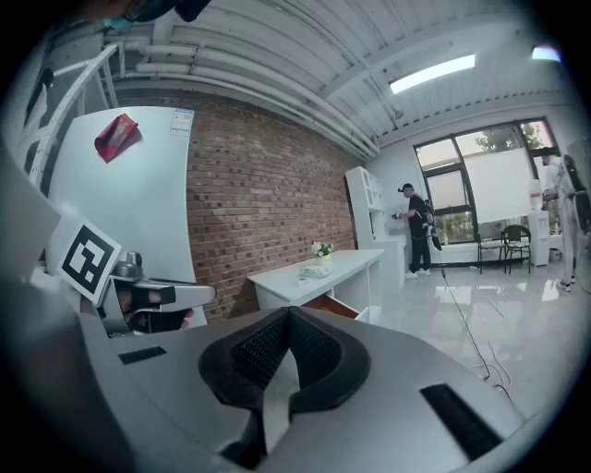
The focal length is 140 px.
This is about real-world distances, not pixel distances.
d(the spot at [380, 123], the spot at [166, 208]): 3.51 m.
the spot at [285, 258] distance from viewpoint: 1.29 m.
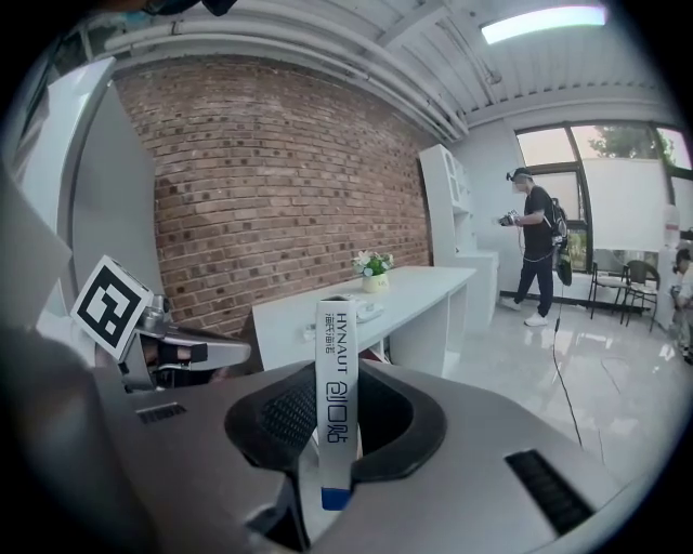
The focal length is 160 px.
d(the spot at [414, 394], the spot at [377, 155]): 1.58 m.
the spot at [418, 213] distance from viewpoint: 1.55 m.
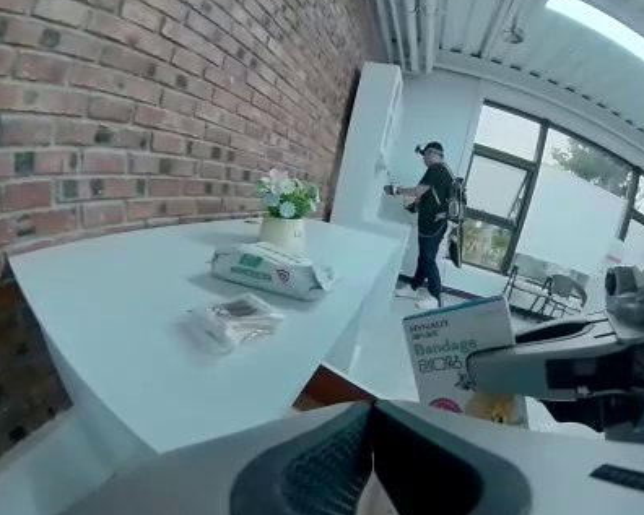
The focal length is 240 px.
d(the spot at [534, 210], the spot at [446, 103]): 1.79 m.
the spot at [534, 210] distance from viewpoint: 2.50 m.
